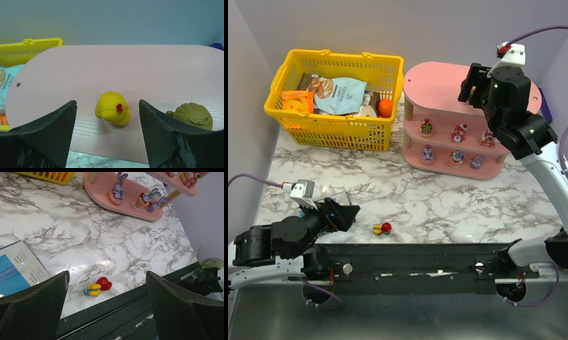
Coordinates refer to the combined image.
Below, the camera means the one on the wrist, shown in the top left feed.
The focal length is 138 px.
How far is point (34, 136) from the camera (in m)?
0.069
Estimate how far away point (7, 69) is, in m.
0.550
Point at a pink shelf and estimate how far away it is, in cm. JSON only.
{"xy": [105, 66], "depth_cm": 23.0}
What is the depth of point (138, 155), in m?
0.167
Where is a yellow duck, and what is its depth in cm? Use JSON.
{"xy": [112, 108], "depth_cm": 14.1}
